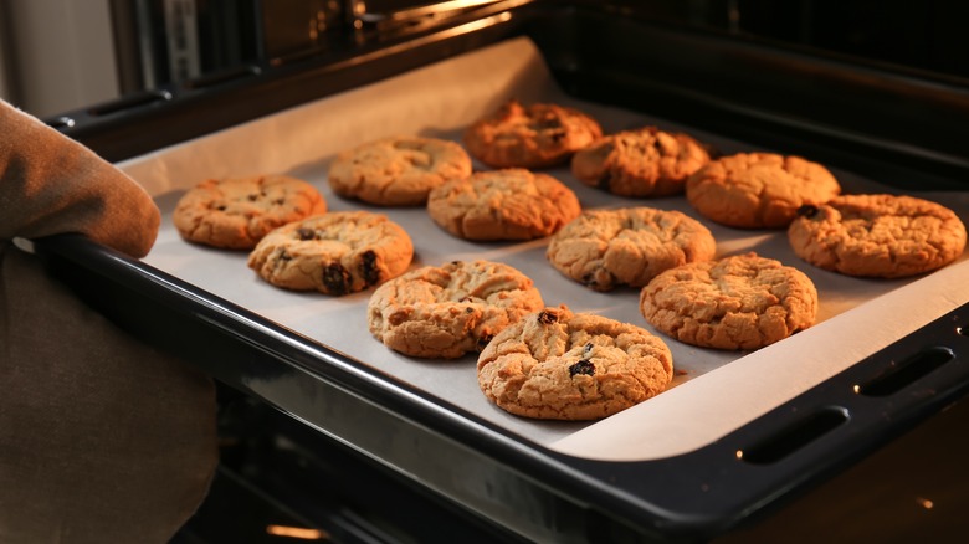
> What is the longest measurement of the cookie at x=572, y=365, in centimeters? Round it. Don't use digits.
Eight centimetres
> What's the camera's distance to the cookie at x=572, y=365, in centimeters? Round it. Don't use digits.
Eighty-one centimetres
